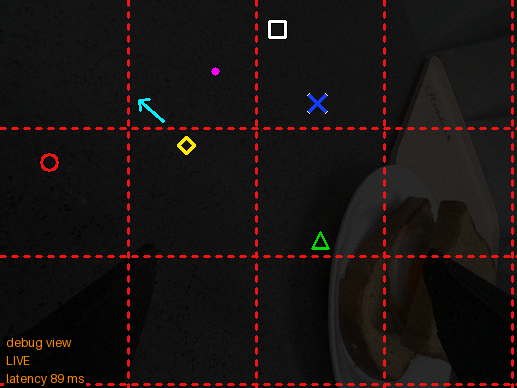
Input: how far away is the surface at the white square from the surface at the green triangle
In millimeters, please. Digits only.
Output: 161
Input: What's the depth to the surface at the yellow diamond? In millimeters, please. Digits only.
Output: 173
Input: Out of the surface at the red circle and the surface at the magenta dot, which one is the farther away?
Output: surface at the magenta dot
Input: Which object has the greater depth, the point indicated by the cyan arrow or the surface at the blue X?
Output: surface at the blue X
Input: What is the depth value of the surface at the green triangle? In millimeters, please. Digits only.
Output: 245
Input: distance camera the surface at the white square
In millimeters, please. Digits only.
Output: 239
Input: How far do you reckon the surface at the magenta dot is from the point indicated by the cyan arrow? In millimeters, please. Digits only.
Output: 56
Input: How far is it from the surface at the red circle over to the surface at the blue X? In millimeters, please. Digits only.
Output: 199
